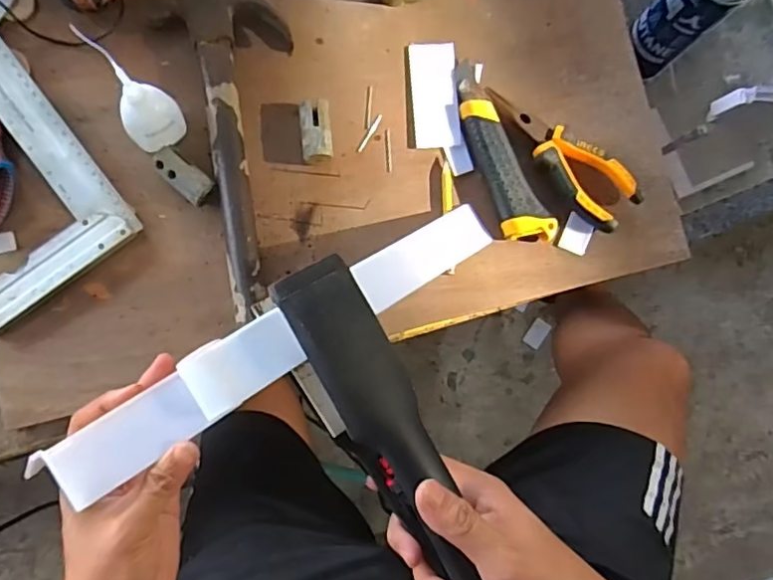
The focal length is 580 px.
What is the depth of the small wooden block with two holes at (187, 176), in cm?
48.3
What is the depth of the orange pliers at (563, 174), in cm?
50.0
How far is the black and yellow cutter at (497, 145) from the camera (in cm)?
50.0
